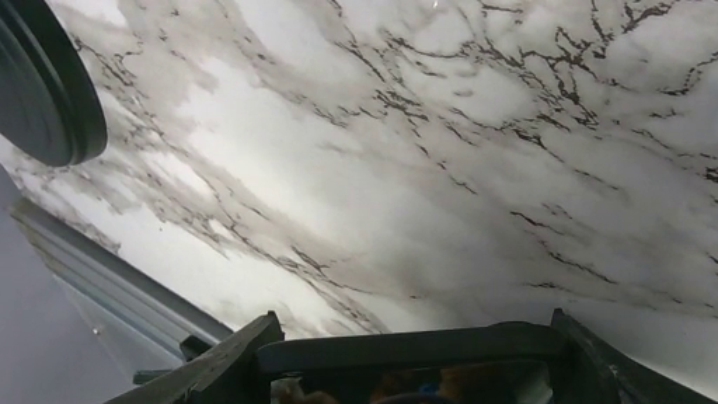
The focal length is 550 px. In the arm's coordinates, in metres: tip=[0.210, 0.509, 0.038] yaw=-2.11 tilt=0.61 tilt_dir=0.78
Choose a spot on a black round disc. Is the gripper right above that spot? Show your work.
Black round disc: at (42, 98)
Where the gripper would land: (418, 328)
Error right in the picture ≈ -0.179 m
Error up in the picture ≈ 0.021 m
Picture right, in the arm's axes = (cos(yaw), sin(yaw)) = (cos(-2.11), sin(-2.11)) = (-0.513, -0.858)
Picture up, in the arm's axes = (-sin(yaw), cos(yaw)) = (0.858, -0.513)
Move = error right × picture right + error up × picture up = -0.179 × (-0.513, -0.858) + 0.021 × (0.858, -0.513) = (0.110, 0.143) m
New position = tip + move = (0.210, 0.509) + (0.110, 0.143) = (0.320, 0.652) m
Length of the move = √(0.110² + 0.143²) = 0.180 m
Lined up (within 0.02 m)? 0.180 ≥ 0.02, so no
